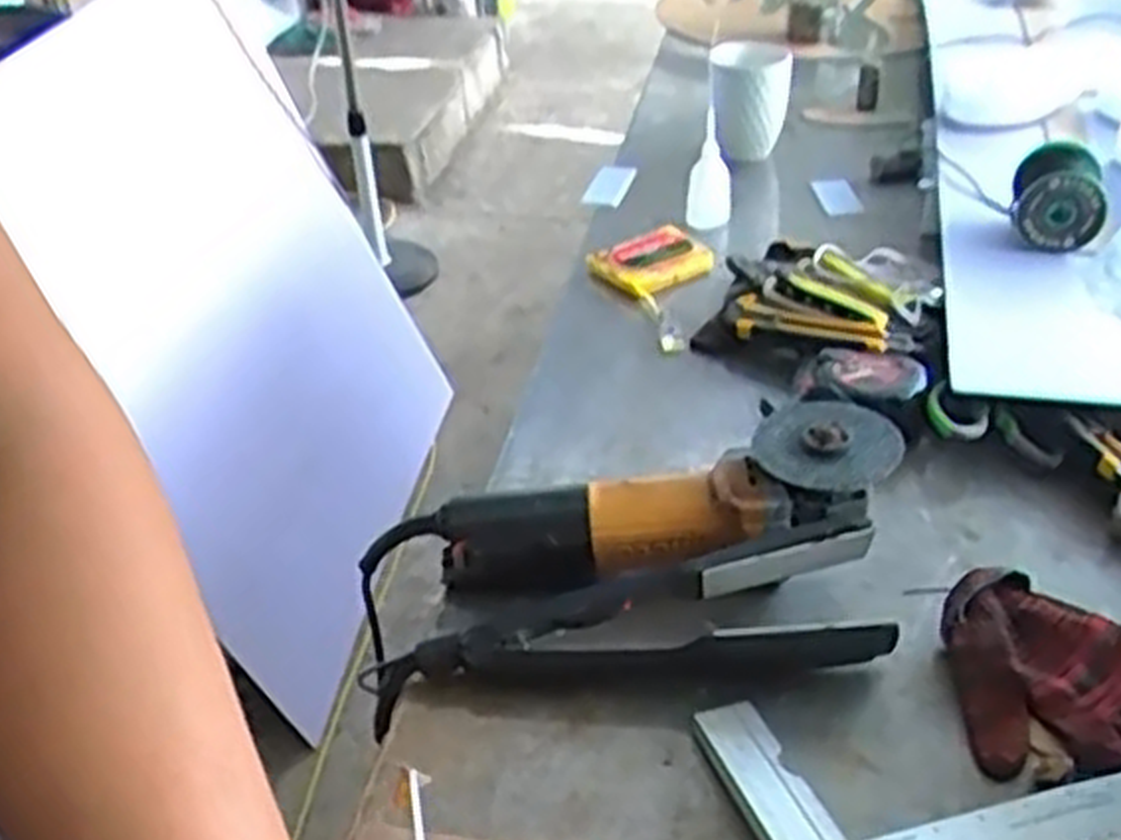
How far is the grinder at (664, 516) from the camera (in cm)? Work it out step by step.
Edge pixels: (360, 596), (904, 439)
Physical size ≈ 35.0 cm
Size in the image = √((904 - 360)² + (596 - 439)²) = 566 px
Focal length ≈ 1170 px
Depth = focal length · physical size / size in the image = 1170 · 35.0 / 566 = 72.3 cm
